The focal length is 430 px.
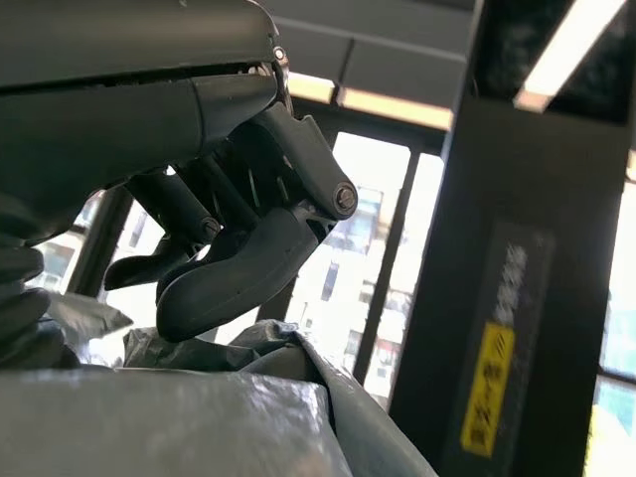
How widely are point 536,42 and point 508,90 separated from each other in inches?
1.72

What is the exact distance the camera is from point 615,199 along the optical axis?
27.1cm

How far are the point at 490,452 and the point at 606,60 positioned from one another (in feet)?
0.918

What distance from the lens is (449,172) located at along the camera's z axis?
309 millimetres

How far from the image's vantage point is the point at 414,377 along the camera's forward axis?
0.286 m

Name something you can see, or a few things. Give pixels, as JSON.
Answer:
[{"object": "crumpled parcel", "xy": [206, 417]}]

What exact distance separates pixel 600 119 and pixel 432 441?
0.806ft

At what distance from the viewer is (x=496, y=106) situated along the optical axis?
0.309m

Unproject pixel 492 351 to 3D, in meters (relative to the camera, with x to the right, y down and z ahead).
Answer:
(0.114, 0.074, 0.275)

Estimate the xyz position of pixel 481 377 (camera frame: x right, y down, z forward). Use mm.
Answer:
(107, 91, 274)

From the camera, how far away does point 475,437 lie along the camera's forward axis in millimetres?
269

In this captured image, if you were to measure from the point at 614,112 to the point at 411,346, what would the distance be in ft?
0.693

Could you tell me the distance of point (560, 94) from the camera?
0.297m

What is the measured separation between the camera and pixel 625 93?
11.18 inches

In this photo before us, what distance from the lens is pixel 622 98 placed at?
0.284 meters
